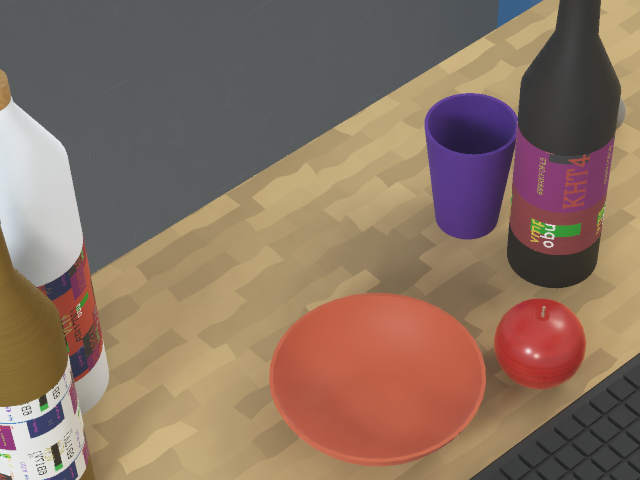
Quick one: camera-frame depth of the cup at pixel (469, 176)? approximately 1.31 m
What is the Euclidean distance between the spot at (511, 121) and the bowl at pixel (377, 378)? approximately 0.24 m
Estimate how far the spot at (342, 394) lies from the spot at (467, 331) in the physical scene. approximately 0.11 m
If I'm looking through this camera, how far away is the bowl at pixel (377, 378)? approximately 1.27 m
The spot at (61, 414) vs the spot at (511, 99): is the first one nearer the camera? yep
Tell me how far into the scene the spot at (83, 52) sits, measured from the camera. approximately 2.91 m
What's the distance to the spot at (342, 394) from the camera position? approximately 1.26 m
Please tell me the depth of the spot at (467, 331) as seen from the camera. approximately 1.25 m
